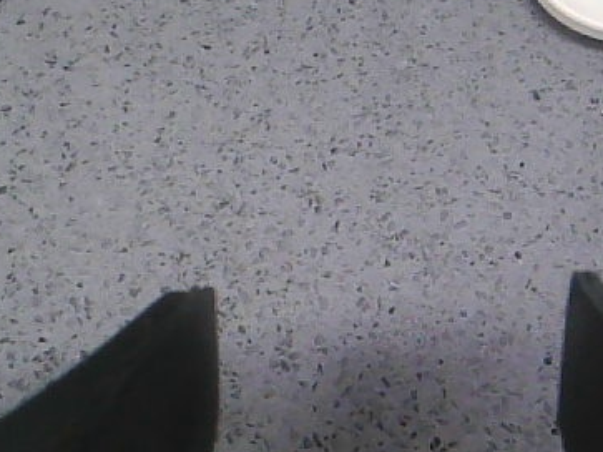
The distance from the camera to point (50,276) comes out to 25.0 centimeters.
Point (72,10) lies at roughly 28.9 centimeters from the camera.
The distance from the camera to point (45,110) comes out to 27.3 centimeters.
Looking through the camera, point (230,311) is about 24.3 centimeters away.
Point (50,276) lies at a distance from point (45,110) of about 5.8 centimeters.
Measured from the camera, point (509,250) is 24.7 centimeters away.
